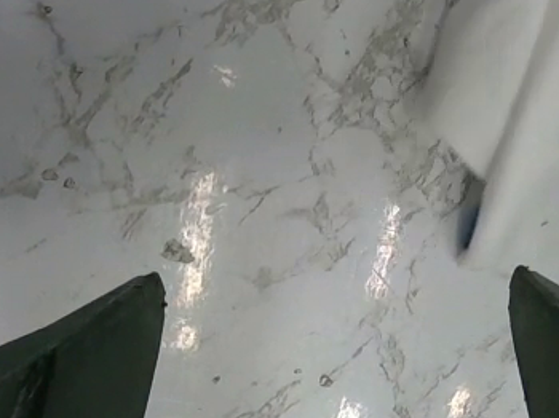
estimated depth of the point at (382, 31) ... 194 mm
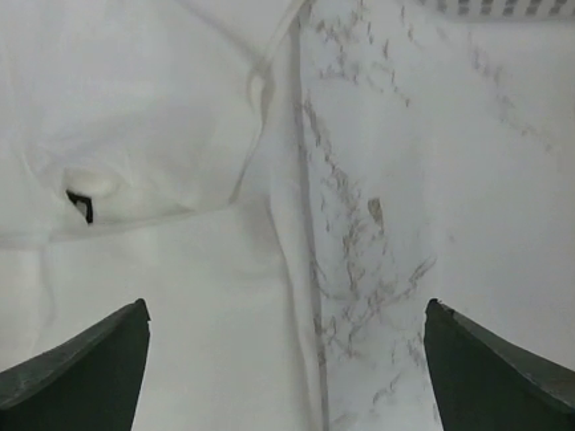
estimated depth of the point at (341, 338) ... 265 mm
